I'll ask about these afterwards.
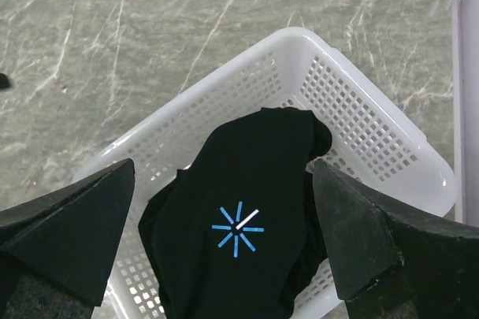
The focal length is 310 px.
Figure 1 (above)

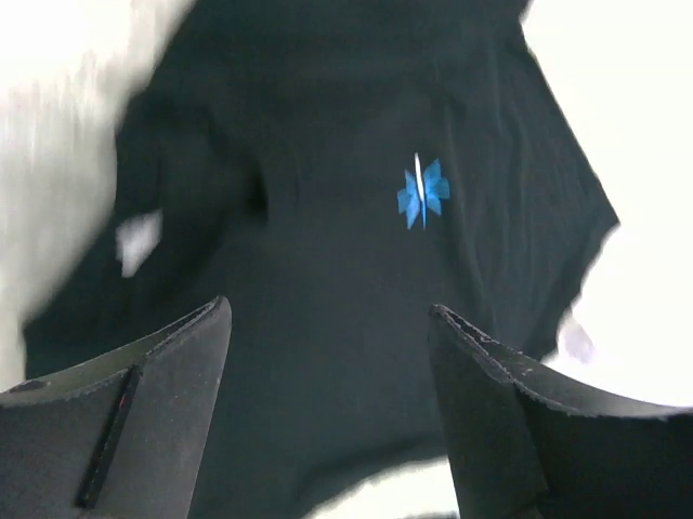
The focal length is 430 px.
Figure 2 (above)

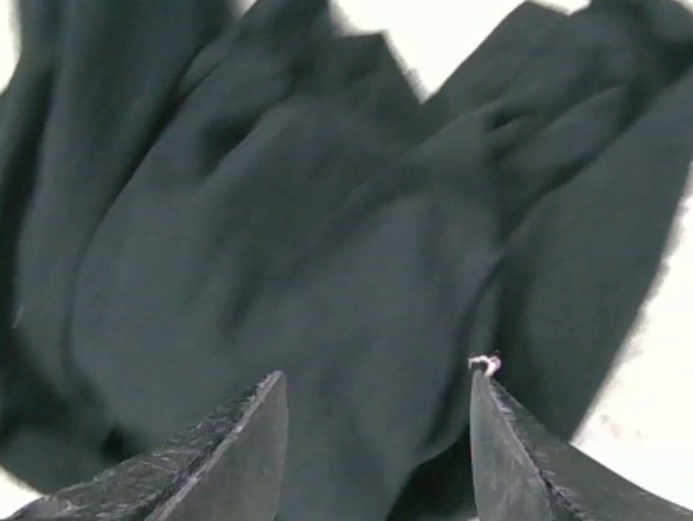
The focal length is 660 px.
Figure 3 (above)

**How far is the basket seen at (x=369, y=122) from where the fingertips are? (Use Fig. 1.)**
I estimate 0.261 m.

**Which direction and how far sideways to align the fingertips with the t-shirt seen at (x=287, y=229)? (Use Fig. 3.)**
About 0.033 m left, I think.

